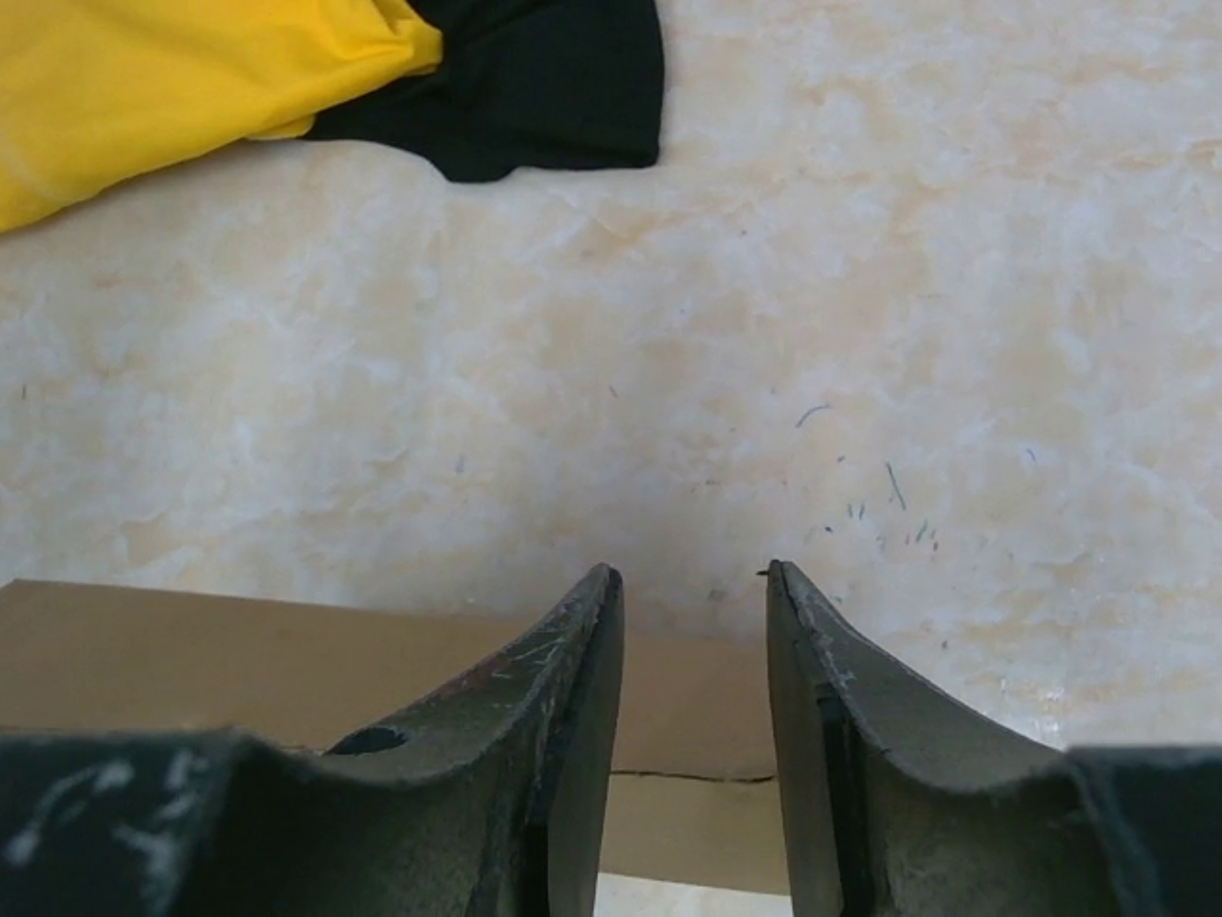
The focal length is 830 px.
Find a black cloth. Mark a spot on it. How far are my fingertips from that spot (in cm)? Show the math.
Where the fingertips would meet: pixel (694, 578), depth ≈ 14.9 cm
Black cloth: pixel (545, 90), depth ≈ 46.9 cm
Forward = object depth - fingertip depth = 46.9 - 14.9 = 32.0 cm
Right of the fingertips ≈ -9.4 cm
Down from the fingertips ≈ -23.3 cm
Total distance = √(forward² + right² + down²) = √(32.0² + (-9.4)² + (-23.3)²) = 40.7 cm
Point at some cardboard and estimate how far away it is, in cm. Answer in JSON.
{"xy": [60, 658], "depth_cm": 25.0}
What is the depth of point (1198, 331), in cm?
39.8
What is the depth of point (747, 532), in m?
0.410
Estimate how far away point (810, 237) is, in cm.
43.9
